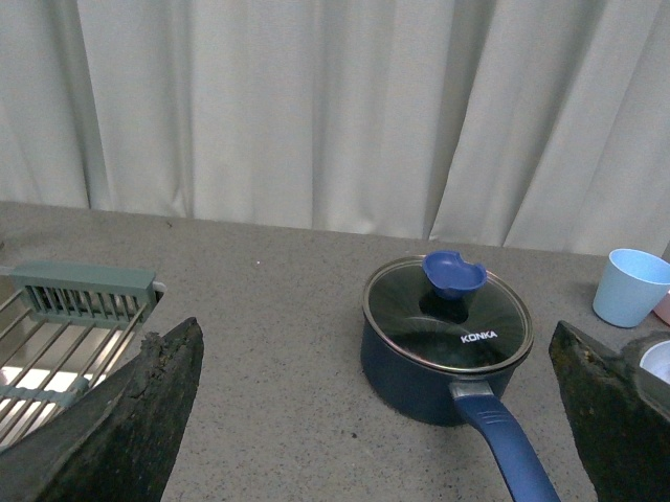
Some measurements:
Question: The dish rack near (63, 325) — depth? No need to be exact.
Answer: 23 inches

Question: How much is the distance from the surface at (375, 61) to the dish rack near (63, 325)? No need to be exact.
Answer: 22 inches

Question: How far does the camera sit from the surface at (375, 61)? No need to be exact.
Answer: 22 inches

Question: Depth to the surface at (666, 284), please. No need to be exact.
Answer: 19 inches

